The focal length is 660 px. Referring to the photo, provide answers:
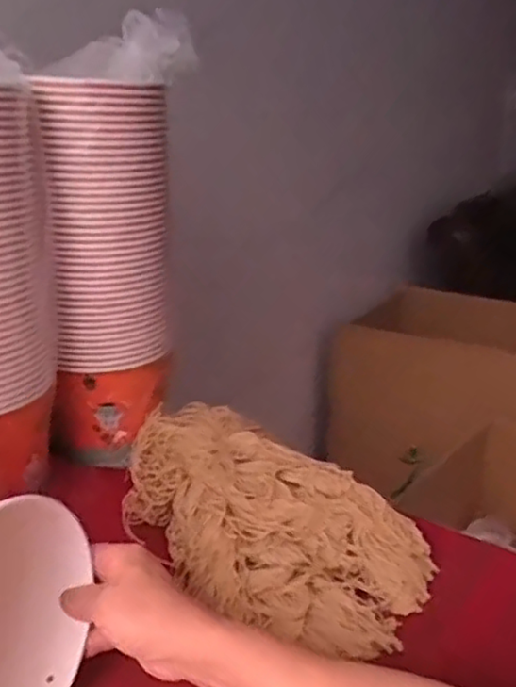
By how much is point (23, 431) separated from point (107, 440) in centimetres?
11.6

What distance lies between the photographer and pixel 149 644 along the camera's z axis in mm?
431

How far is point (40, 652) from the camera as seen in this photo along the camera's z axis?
0.477 m

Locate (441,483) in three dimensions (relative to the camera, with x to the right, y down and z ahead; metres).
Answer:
(0.359, 0.274, 1.284)

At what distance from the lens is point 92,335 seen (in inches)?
28.16

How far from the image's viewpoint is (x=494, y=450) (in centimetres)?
120.1

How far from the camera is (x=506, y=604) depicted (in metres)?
0.642

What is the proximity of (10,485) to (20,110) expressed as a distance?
0.371m

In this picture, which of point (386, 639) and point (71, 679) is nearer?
point (71, 679)

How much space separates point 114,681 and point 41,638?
0.063 m

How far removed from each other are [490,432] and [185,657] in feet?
2.906

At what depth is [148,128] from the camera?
0.678 metres

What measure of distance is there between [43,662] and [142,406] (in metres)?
0.337

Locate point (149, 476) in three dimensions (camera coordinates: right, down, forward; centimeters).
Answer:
(-11.1, 13.6, 67.7)

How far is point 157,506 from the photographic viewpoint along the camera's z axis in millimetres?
666

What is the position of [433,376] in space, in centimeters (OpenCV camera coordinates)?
(44.7, 8.4, 167.8)

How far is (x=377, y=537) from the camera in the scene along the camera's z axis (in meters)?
0.612

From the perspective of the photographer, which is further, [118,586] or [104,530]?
[104,530]

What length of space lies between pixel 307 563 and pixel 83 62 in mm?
595

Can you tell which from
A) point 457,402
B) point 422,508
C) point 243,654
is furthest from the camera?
point 457,402

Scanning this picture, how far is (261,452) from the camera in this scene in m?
0.662

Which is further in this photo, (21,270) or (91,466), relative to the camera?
(91,466)

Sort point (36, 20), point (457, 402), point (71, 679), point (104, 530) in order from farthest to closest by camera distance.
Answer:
point (457, 402) → point (36, 20) → point (104, 530) → point (71, 679)
